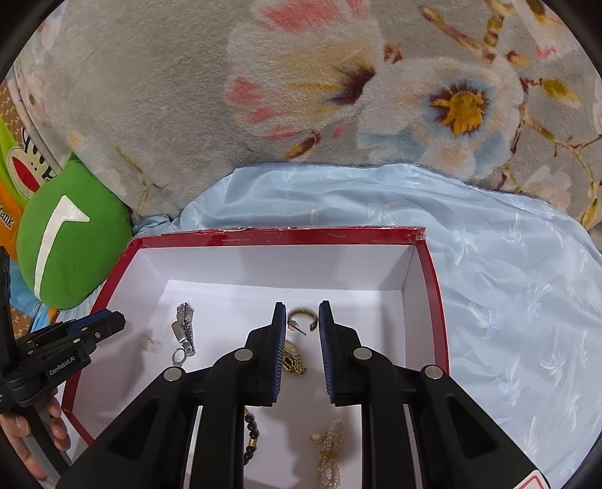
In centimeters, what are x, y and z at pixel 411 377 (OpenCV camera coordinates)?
(3.8, 4.3, 6.6)

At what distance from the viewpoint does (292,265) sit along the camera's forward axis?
22.4 cm

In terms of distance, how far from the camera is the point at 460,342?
0.588 feet

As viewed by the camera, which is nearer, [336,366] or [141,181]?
[336,366]

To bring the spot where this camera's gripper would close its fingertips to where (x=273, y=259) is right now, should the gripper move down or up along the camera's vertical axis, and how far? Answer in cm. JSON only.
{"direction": "up", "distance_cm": 3.0}

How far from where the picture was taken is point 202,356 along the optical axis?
223 millimetres

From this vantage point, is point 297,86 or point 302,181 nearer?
point 297,86

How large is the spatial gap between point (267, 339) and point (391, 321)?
0.160 m

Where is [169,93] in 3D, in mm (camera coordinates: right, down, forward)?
(-162, -195, 200)

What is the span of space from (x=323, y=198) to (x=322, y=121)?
91 millimetres

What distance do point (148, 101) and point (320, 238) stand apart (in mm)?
284

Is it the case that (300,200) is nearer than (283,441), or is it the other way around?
(283,441)

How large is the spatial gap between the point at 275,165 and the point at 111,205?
363 mm

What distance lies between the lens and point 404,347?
0.189 m

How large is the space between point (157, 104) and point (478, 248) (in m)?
0.430

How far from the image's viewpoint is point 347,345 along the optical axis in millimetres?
85

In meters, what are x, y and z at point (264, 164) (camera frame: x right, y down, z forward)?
(-0.051, -0.119, 0.296)

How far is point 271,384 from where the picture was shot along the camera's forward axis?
0.224ft

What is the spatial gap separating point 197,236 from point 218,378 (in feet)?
0.593

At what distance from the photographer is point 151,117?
0.229m

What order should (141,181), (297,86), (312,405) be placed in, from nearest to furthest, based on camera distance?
(312,405) → (297,86) → (141,181)

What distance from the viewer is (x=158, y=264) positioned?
0.276 m

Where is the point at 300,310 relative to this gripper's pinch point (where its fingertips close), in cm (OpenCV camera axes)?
(-0.4, 2.3, 11.1)

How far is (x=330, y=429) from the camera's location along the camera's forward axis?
0.486 feet

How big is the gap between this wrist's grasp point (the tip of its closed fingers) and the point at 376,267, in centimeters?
10.3

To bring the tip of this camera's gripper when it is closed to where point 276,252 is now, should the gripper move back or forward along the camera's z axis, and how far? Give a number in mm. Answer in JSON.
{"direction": "forward", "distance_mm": 84}

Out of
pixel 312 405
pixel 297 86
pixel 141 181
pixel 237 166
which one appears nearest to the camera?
pixel 312 405
